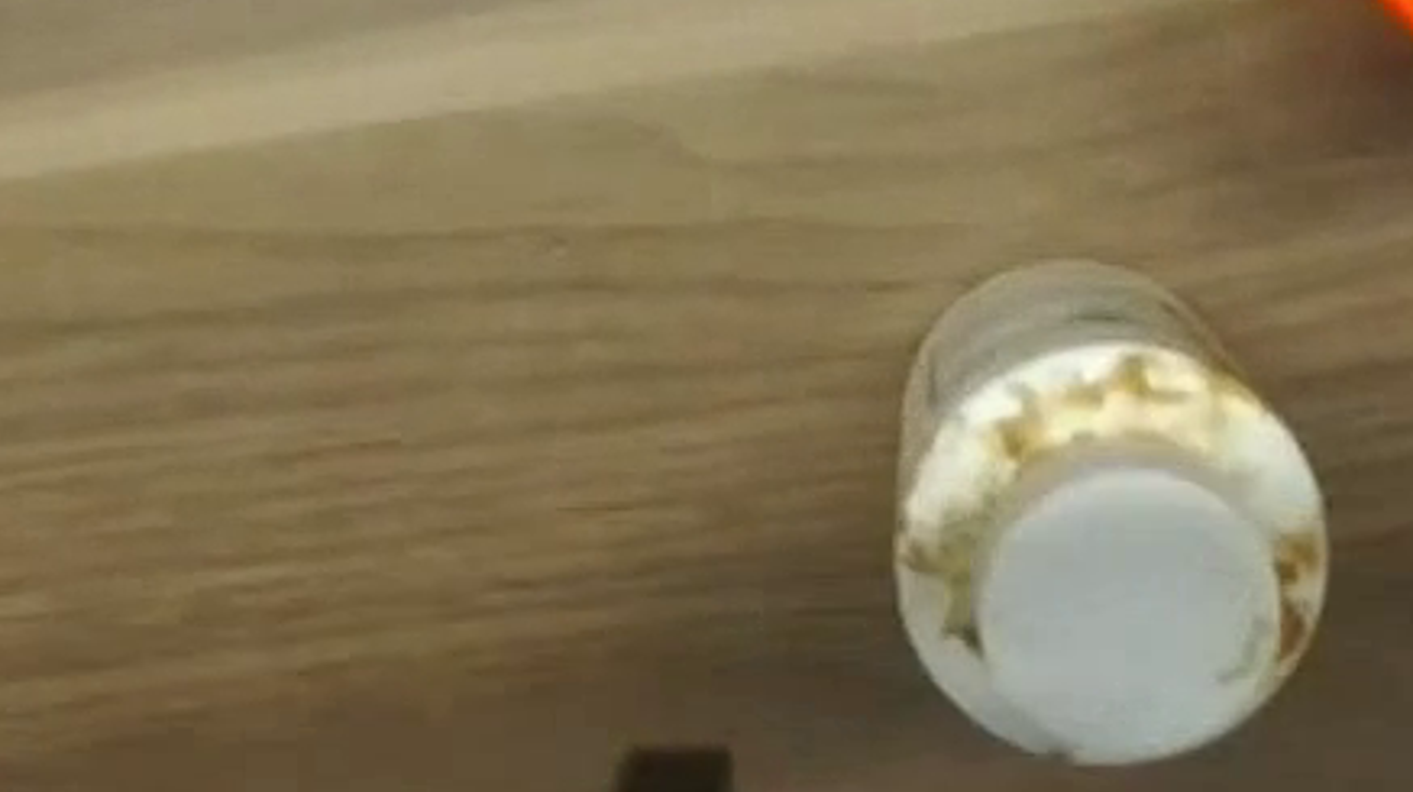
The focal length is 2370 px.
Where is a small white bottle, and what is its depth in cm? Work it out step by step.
Position in the image: (1113, 489)
Edges: (897, 513), (1320, 513)
Size in pixels = 1320 - 897 = 423 px
True size ≈ 3.9 cm
Depth = focal length × true size / size in pixels = 2370 × 3.9 / 423 = 21.9 cm
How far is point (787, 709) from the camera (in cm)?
30.8
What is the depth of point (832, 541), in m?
0.303
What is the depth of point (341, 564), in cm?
30.4
